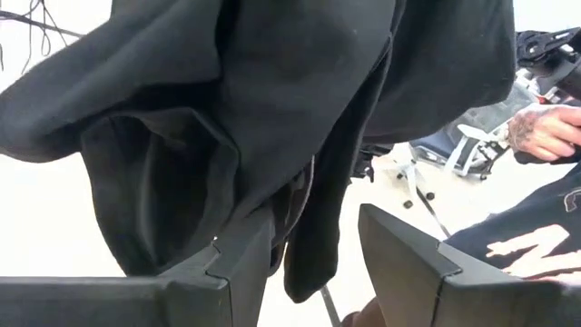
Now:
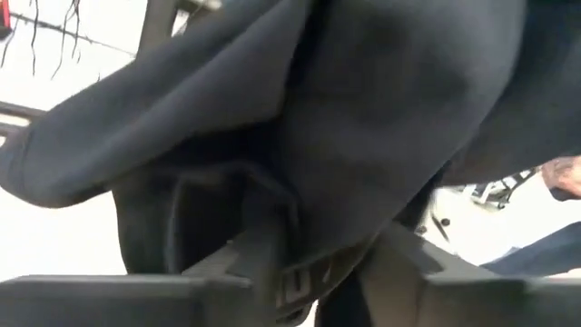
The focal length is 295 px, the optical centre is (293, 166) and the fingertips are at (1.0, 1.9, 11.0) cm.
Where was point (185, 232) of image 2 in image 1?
[156, 188]
